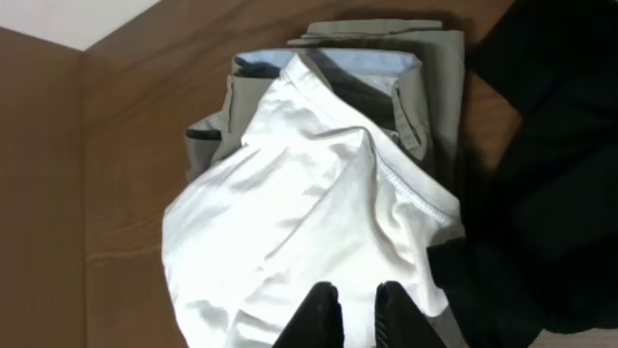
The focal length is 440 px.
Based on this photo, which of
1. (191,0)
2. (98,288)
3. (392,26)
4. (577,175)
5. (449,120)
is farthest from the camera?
(98,288)

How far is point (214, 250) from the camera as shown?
0.37 metres

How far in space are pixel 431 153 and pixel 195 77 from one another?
0.37 meters

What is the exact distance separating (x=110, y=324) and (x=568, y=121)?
630 mm

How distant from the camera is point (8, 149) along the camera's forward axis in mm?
661

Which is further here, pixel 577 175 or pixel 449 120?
pixel 449 120

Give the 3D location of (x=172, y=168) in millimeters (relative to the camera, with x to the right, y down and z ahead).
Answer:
(-176, -8, 593)

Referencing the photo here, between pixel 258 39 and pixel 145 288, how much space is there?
35.6 centimetres

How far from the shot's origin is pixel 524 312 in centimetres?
27.4

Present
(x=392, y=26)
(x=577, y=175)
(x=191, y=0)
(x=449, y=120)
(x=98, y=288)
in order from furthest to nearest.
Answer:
(x=98, y=288) → (x=191, y=0) → (x=392, y=26) → (x=449, y=120) → (x=577, y=175)

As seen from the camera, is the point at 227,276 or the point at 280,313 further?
the point at 227,276

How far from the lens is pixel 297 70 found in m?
0.34

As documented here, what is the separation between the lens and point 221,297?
37.5 centimetres

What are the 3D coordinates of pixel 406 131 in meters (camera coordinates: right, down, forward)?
(0.067, -0.030, 0.294)

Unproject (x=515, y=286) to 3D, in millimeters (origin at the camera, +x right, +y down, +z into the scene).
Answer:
(135, 74, 275)

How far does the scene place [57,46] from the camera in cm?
73.4

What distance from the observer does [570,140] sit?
0.29 metres

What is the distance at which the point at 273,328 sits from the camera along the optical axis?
34.4 centimetres

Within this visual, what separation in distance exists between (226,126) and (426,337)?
1.140 ft

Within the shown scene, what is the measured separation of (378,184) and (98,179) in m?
0.54

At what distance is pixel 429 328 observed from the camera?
7.0 centimetres

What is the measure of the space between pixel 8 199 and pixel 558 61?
0.70 metres

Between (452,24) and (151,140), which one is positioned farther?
(151,140)
